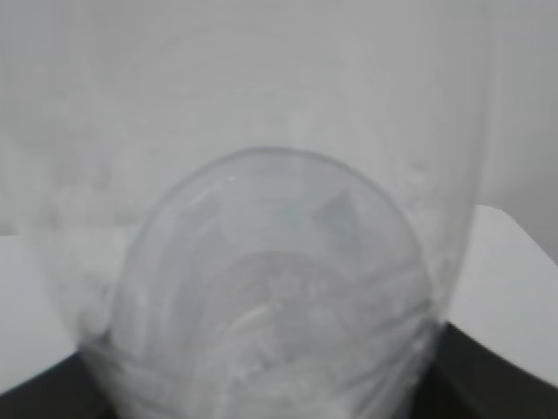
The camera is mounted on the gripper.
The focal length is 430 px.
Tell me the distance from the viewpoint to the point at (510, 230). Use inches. 17.9 inches.
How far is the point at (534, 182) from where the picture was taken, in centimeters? 49.2 centimeters.
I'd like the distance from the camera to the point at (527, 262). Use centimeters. 41.0 centimeters.
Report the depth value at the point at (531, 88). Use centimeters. 43.3 centimeters.
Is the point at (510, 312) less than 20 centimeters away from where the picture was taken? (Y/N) N.
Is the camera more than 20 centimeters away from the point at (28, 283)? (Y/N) Y.
